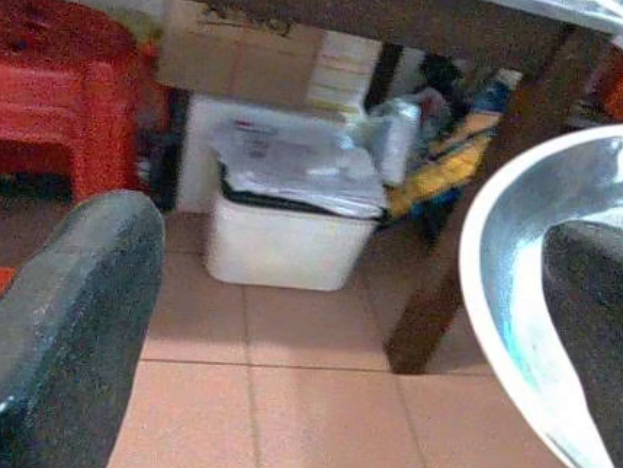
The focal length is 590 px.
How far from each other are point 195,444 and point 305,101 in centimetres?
67.3

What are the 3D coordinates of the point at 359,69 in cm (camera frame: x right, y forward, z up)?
(9.9, 118.8, 33.7)

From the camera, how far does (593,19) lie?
2.267 feet

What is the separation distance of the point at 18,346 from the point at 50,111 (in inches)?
30.58

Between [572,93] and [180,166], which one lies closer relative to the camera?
[572,93]

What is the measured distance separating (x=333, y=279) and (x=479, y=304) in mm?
1030

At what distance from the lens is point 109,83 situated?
0.788m

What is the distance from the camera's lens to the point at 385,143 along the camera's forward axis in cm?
118.6

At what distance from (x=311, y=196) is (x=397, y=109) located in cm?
32.2

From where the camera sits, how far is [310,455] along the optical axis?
3.059 feet

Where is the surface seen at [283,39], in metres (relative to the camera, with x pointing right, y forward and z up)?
(-0.051, 1.091, 0.365)

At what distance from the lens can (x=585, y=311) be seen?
9.1cm

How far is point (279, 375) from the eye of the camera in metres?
1.023

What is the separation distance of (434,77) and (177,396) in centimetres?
91.1

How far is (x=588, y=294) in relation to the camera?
0.295ft

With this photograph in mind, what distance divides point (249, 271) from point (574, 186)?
0.950 m

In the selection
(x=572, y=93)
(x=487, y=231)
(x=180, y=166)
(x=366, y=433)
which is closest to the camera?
(x=487, y=231)

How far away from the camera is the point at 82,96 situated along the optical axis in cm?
76.9

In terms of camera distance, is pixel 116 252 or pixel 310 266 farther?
pixel 310 266

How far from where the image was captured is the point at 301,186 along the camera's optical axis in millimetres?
1025

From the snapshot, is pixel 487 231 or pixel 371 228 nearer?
pixel 487 231

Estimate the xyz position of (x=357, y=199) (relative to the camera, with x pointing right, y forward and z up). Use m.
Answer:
(0.084, 1.048, 0.061)

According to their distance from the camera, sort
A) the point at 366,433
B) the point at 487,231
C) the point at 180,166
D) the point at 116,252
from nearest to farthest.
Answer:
the point at 116,252
the point at 487,231
the point at 366,433
the point at 180,166
